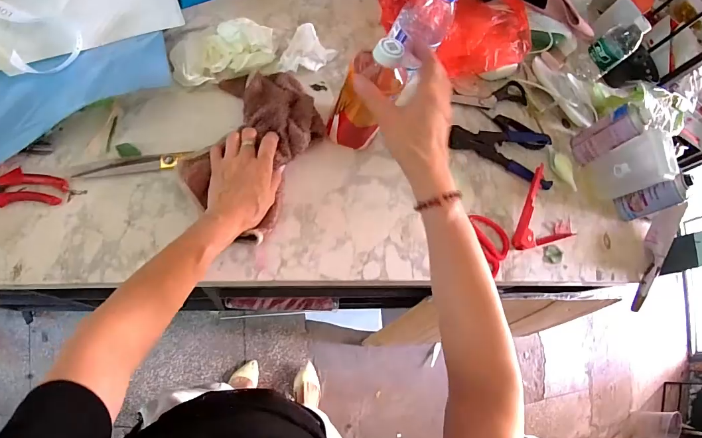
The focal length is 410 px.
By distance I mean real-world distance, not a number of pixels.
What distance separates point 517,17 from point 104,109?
0.703 m

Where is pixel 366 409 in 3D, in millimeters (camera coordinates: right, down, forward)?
(67, 655, 1311)

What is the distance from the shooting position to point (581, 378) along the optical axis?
5.194 ft

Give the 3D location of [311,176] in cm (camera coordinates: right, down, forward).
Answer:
(-5.1, -5.7, 53.7)

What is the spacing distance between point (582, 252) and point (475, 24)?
1.383ft

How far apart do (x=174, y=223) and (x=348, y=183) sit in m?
0.231

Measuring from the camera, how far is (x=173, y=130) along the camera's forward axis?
49.8cm

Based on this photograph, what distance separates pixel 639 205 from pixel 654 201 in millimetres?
36

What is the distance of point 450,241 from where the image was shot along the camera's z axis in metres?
0.360

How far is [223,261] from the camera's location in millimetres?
475

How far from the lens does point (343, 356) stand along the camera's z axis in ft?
4.481

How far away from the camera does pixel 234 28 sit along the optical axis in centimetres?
52.6

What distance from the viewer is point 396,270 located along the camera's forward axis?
0.526 meters

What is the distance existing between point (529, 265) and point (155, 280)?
0.514 m

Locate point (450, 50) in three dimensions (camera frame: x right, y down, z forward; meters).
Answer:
(0.163, -0.270, 0.599)

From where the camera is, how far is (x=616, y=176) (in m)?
0.600

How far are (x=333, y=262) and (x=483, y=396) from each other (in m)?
0.258

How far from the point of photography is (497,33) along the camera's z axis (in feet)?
2.071
